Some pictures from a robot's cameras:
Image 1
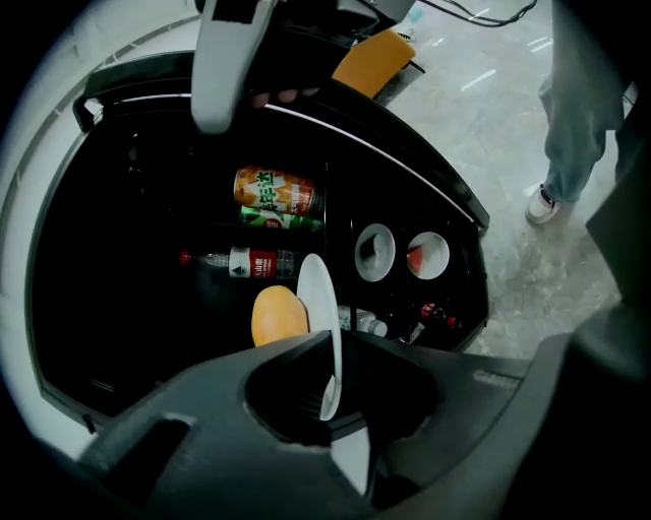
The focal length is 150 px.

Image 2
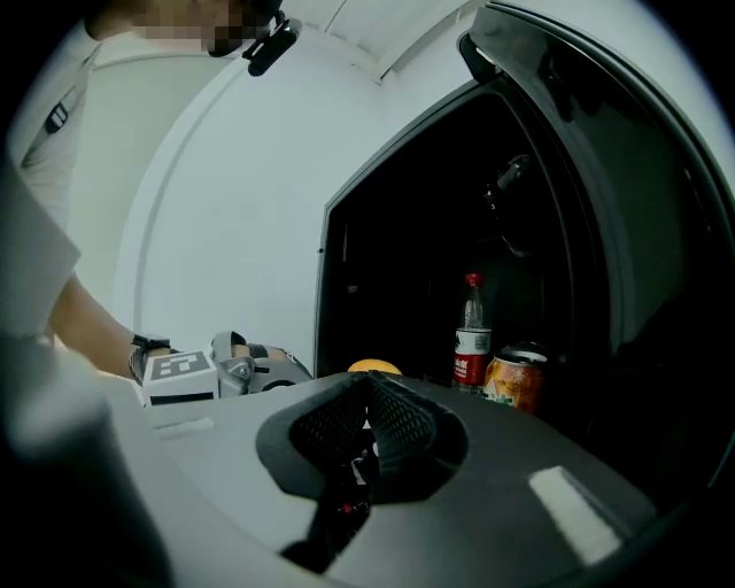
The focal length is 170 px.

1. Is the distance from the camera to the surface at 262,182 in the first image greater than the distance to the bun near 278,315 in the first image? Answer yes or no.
yes
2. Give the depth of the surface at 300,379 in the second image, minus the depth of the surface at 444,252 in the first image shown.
-0.209 m
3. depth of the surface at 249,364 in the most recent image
0.138 m
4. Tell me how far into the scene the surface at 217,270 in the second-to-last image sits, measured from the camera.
0.266 m
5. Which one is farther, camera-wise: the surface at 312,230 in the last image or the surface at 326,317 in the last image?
the surface at 312,230 in the last image
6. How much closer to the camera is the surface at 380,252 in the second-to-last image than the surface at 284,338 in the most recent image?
0.160 m
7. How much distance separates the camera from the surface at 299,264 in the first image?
0.327 m
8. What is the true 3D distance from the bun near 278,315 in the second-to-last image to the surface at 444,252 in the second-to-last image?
0.471 m
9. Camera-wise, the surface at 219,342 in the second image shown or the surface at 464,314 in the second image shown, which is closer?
the surface at 219,342 in the second image shown
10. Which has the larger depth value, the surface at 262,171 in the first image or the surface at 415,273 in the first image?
the surface at 415,273 in the first image
